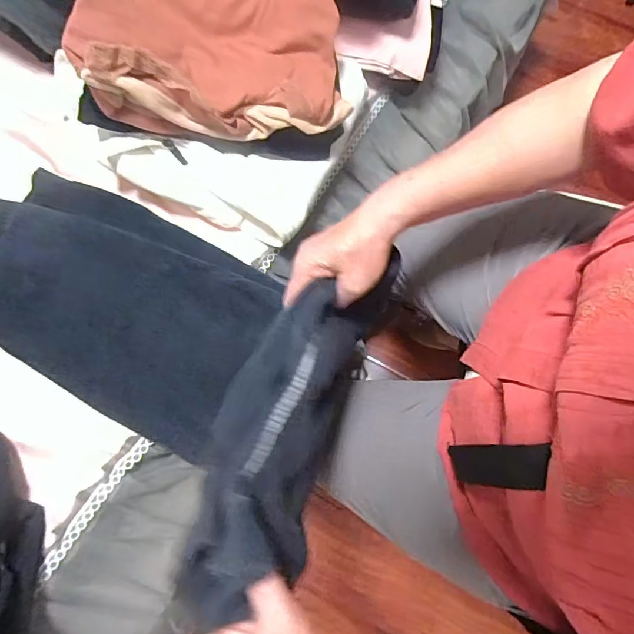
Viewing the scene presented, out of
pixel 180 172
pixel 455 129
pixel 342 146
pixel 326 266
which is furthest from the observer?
pixel 455 129

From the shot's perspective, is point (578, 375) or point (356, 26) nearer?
point (578, 375)

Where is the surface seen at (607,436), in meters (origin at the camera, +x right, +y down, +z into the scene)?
(0.150, 0.061, 0.223)

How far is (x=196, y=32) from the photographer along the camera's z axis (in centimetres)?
56.1

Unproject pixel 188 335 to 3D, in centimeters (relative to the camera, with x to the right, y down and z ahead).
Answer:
(-14.6, 2.1, 57.0)

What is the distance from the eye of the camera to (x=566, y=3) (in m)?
1.28

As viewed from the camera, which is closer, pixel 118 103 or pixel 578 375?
pixel 578 375

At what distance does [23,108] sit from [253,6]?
0.36m

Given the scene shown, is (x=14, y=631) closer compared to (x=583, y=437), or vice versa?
(x=583, y=437)

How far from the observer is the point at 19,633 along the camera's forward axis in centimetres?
52.0

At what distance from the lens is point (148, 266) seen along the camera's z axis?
0.58 meters

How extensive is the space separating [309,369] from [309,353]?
1.2cm

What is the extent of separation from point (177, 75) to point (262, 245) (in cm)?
21.3

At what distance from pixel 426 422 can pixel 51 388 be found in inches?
16.77

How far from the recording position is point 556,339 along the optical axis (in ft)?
1.02

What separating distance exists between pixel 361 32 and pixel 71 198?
1.424 feet

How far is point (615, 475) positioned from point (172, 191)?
538 mm

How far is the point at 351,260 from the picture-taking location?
388 mm

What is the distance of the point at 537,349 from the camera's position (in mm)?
320

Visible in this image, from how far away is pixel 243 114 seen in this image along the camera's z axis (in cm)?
53.7

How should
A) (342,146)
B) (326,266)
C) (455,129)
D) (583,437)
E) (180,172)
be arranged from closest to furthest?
(583,437) → (326,266) → (180,172) → (342,146) → (455,129)

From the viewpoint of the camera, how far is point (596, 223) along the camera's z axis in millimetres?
452

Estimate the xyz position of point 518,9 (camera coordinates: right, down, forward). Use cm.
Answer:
(38.5, -58.4, 83.4)
